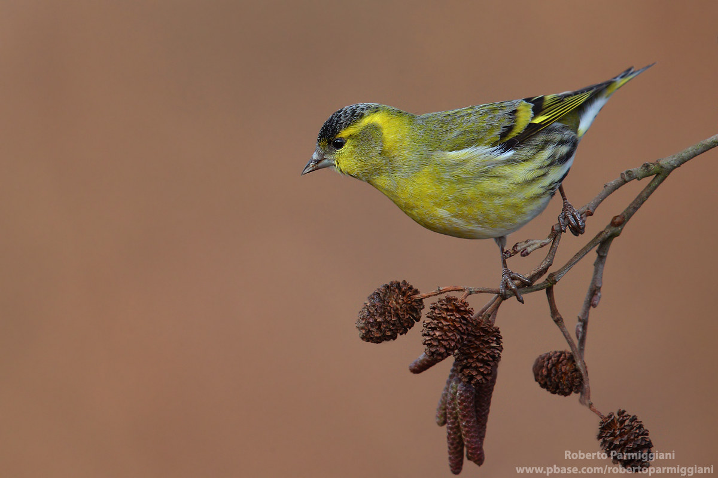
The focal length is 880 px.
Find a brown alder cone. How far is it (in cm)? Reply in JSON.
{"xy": [443, 331], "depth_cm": 25.2}
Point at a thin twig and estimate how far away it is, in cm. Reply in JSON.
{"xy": [592, 294], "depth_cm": 27.3}
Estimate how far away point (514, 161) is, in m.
0.31
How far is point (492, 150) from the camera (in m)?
0.31
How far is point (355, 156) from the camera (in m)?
0.33
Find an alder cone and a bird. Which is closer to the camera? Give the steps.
Alder cone: at (389, 312), depth ≈ 26.4 cm
Bird: at (468, 161), depth ≈ 30.6 cm
Depths: 26.4 < 30.6
Closer: alder cone
